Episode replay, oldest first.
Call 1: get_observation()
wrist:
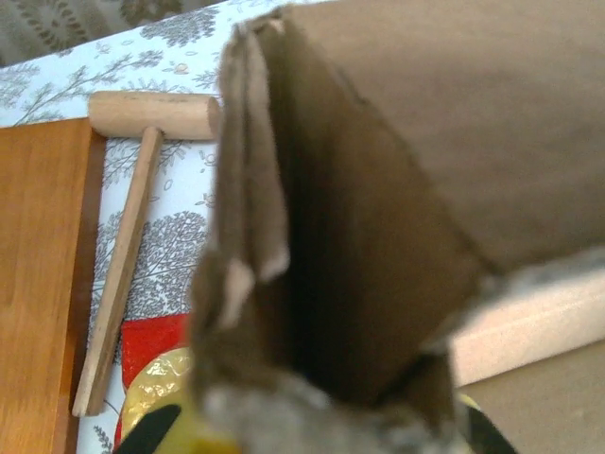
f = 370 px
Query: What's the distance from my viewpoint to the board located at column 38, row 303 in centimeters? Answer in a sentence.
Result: It's roughly 17.7 centimetres from the lens.
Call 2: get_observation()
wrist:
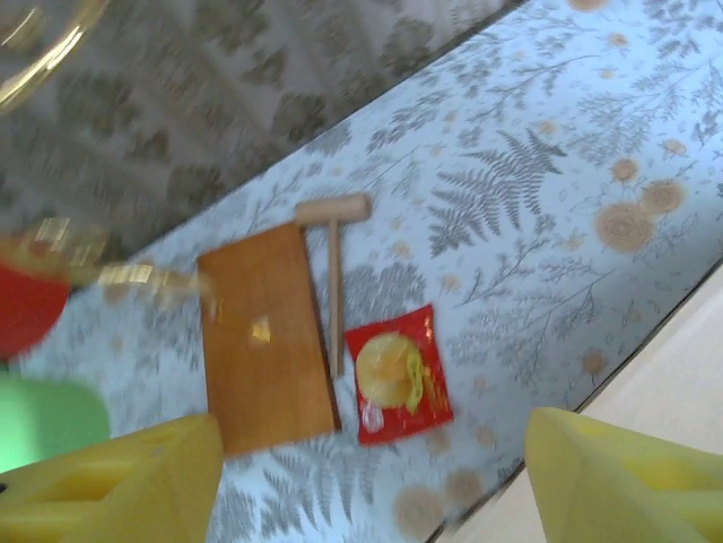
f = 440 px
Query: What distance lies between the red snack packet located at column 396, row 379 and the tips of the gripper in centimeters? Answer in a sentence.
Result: I estimate 28.5 centimetres.
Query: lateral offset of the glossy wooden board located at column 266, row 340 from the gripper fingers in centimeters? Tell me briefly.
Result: Something like 9.7 centimetres to the left.
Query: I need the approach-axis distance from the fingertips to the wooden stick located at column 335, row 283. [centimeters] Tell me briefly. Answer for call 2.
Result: About 30.3 centimetres, forward only.
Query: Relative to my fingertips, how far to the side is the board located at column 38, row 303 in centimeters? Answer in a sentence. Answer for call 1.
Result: My estimate is 13.2 centimetres to the left.
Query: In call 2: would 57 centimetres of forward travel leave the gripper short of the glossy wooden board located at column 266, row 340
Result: no
